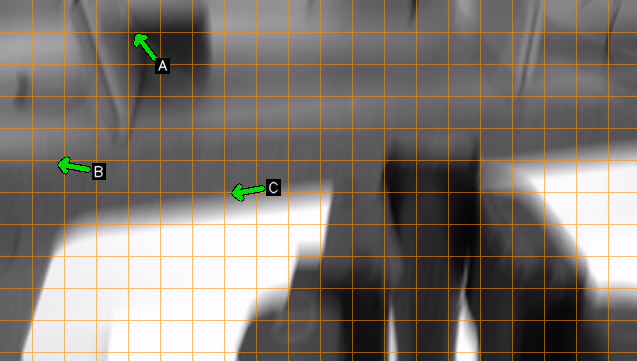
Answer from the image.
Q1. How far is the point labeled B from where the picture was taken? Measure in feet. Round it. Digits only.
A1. 5

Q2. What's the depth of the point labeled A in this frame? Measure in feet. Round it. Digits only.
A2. 6

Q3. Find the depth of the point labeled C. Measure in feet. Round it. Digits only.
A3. 5

